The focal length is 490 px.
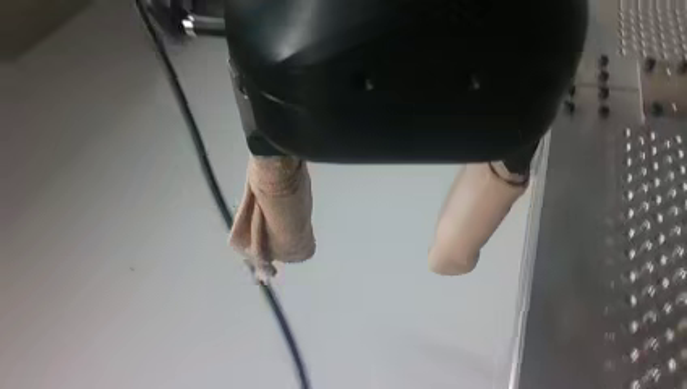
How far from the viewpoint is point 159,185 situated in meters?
0.460

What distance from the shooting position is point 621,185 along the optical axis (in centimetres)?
39.8

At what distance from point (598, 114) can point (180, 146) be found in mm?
406

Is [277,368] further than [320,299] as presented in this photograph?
No

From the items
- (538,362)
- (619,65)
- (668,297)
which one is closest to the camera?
(538,362)

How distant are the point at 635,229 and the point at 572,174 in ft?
0.224

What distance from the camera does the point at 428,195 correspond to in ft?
1.362

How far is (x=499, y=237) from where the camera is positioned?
1.236ft

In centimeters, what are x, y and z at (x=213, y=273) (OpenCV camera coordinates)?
(-10.5, 4.9, 38.0)

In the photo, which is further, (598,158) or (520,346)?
(598,158)

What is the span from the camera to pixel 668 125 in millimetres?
442

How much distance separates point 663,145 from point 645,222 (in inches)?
3.94

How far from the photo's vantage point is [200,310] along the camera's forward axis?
0.357 m

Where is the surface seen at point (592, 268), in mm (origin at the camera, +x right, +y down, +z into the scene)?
(170, 41, 345)

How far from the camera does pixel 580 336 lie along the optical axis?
0.311 meters

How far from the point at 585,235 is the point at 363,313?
0.175m

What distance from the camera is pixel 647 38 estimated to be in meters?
0.544

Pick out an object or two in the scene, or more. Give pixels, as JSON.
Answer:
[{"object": "black cable", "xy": [206, 177]}]
